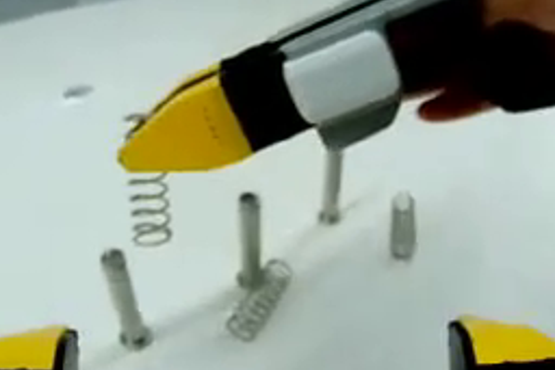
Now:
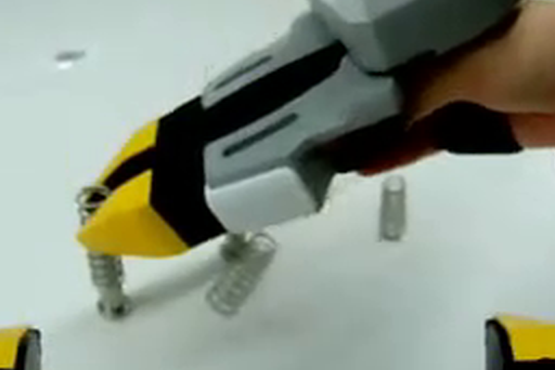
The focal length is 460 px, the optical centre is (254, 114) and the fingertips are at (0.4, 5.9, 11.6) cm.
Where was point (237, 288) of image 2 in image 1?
[255, 315]
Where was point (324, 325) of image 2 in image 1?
[341, 345]
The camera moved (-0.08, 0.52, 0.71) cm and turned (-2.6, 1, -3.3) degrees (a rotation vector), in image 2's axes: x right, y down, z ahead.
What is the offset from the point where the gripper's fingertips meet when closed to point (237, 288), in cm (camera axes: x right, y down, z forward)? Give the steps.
In image 1: (255, 315)
Lens distortion: too large to triangulate
Depth ≈ 22.2 cm
Right of the camera ≈ -0.9 cm
Down from the camera ≈ 8.9 cm
From the fingertips = (right, down, depth) - fingertips = (-0.9, 8.9, 22.2) - (0.4, 5.9, 11.6) = (-1.3, 3.0, 10.6) cm
If I closed now, would that point be between the fingertips? no
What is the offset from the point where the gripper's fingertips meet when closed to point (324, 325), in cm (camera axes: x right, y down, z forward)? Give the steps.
In image 1: (341, 345)
Lens distortion: too large to triangulate
Depth ≈ 20.6 cm
Right of the camera ≈ 3.4 cm
Down from the camera ≈ 10.3 cm
From the fingertips = (right, down, depth) - fingertips = (3.4, 10.3, 20.6) - (0.4, 5.9, 11.6) = (3.0, 4.4, 9.0) cm
If I closed now, would that point be between the fingertips? no
